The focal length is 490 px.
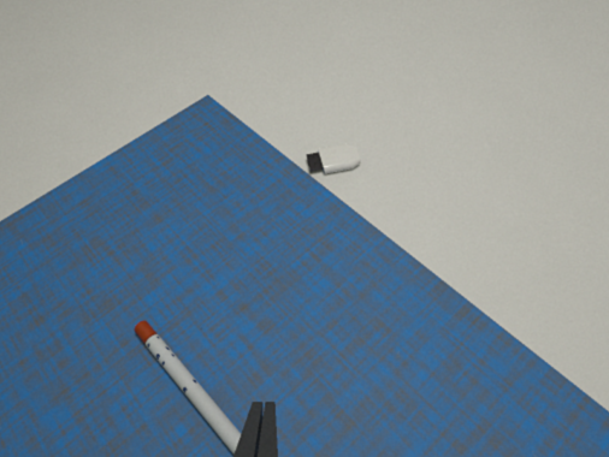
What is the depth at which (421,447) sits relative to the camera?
0.24 meters

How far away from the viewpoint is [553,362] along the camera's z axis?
0.847 ft

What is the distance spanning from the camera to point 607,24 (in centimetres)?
41.0

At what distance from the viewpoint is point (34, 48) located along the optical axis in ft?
1.45

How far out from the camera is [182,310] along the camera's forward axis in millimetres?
283

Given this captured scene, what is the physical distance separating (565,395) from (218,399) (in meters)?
0.17

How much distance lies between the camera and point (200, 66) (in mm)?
411

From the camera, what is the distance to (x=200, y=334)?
0.28 metres

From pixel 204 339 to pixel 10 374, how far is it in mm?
108

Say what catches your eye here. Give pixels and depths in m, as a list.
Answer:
- pen [193,390]: 0.249 m
- plug [333,159]: 0.334 m

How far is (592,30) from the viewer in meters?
0.41

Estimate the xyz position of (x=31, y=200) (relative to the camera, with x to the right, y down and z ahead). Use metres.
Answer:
(-0.191, -0.020, 0.339)

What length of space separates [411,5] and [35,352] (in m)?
0.40

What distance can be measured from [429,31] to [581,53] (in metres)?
0.12

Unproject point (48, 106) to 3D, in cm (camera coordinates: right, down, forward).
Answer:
(-21.0, -10.0, 39.4)
